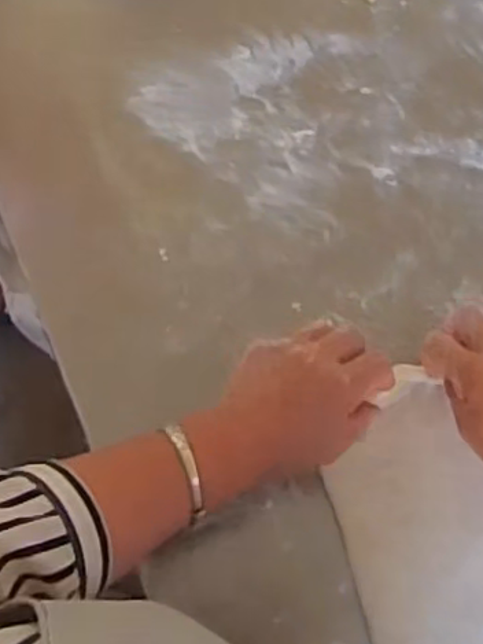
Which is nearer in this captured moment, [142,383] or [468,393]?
[468,393]

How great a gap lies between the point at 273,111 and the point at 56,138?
0.649 feet

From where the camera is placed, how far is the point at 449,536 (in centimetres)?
60.4

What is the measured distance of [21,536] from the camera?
17.41 inches

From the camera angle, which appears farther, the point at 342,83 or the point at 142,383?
the point at 342,83

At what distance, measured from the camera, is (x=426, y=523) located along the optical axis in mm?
605

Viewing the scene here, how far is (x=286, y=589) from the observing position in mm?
592

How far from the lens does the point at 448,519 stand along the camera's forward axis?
23.87 inches

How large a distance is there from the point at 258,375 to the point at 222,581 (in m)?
0.152

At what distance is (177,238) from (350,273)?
5.77 inches

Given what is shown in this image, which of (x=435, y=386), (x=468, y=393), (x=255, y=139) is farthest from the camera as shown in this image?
(x=255, y=139)

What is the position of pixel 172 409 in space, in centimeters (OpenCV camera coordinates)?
(-5.3, 6.4, 62.7)

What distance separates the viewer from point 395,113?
2.400 ft

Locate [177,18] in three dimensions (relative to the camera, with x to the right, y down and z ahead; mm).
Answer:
(-62, -294, 752)

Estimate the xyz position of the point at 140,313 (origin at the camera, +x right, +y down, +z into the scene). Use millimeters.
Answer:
(-81, -8, 651)

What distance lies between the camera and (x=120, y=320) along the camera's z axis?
64.7cm

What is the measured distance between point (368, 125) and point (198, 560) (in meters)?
0.395

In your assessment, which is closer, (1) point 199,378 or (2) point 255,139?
(1) point 199,378

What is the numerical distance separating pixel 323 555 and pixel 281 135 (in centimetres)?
35.1

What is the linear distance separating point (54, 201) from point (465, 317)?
13.58 inches

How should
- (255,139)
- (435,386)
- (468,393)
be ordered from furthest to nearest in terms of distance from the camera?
(255,139)
(435,386)
(468,393)

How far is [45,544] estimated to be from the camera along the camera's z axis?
449 mm

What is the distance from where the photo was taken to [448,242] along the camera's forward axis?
0.685 m
